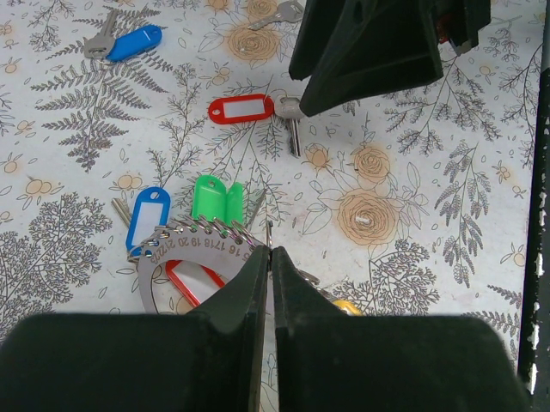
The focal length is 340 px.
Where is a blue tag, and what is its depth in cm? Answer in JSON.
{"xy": [151, 208], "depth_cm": 21.7}
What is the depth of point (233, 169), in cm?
23.1
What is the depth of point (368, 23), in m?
0.15
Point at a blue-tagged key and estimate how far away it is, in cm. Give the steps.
Location: (146, 38)
Endpoints: (110, 52), (161, 31)
Size in pixels = √((161 − 110)² + (52 − 31)²) = 55 px
Real size ≈ 4.3 cm
Depth = focal length × real size / size in pixels = 340 × 4.3 / 55 = 26.6 cm
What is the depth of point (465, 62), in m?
0.28
